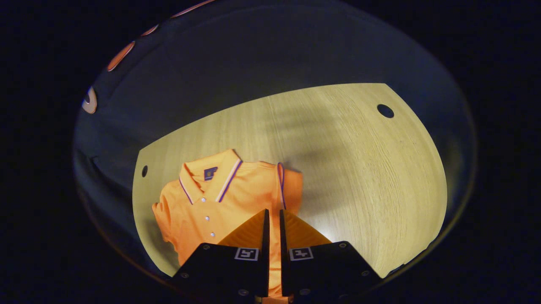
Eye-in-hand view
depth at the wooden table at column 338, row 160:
23.4 centimeters
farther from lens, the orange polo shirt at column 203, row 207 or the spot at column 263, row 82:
the spot at column 263, row 82
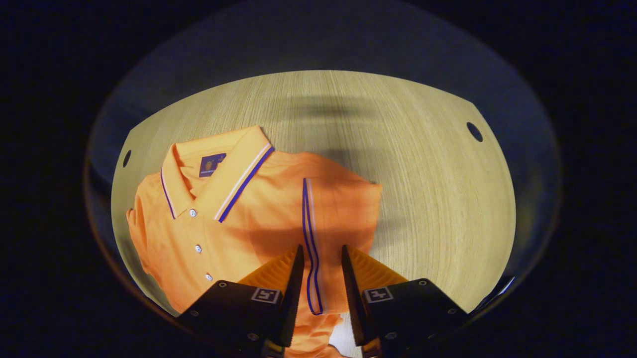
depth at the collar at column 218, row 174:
14.7 centimeters
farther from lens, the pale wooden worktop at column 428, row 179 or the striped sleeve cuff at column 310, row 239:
the pale wooden worktop
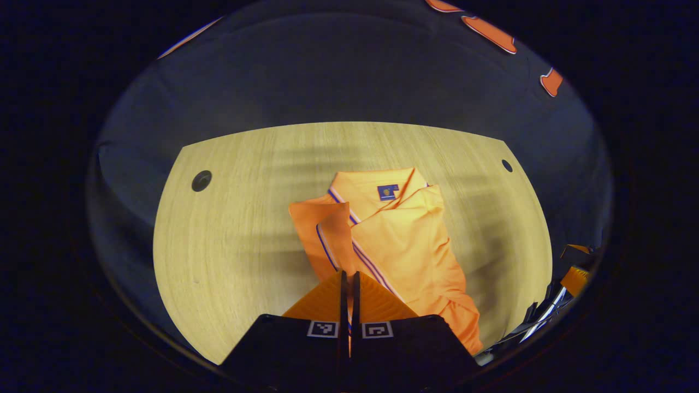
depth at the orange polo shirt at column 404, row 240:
26.0 centimeters
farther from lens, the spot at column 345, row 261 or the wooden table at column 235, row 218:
the wooden table at column 235, row 218
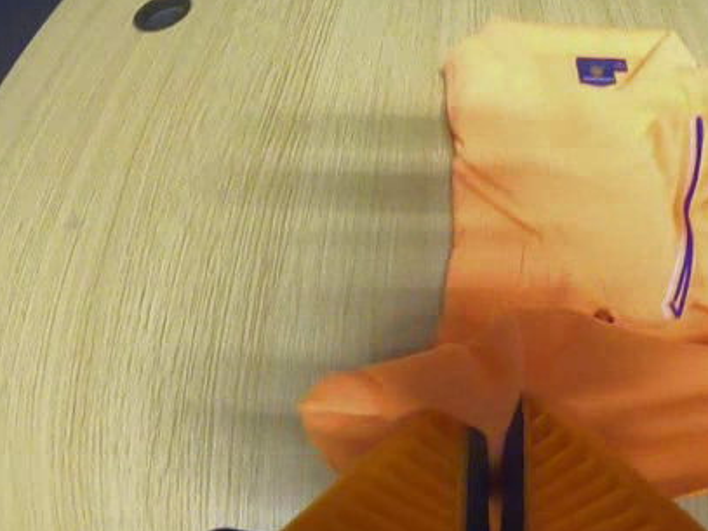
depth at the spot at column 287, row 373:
29.9 centimeters
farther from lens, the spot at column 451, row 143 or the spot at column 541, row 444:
the spot at column 451, row 143
